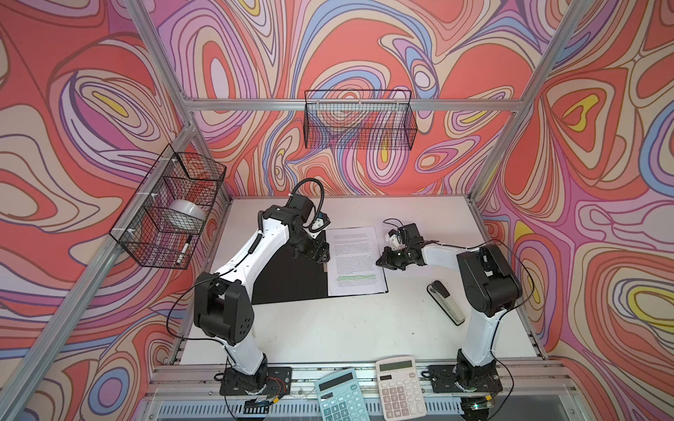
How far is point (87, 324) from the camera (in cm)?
56.9
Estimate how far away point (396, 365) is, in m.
0.74
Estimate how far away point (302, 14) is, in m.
0.76
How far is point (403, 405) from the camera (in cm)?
69.4
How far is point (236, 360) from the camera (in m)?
0.57
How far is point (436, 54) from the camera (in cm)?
83.8
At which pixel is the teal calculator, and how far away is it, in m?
(341, 397), 0.700 m
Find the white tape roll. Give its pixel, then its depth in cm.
(198, 211), 75.5 cm
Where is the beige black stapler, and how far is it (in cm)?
(436, 288), 89.7 cm
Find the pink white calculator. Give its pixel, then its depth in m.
(402, 396), 0.709 m
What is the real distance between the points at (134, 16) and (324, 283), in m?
0.97
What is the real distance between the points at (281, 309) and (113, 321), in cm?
44.3
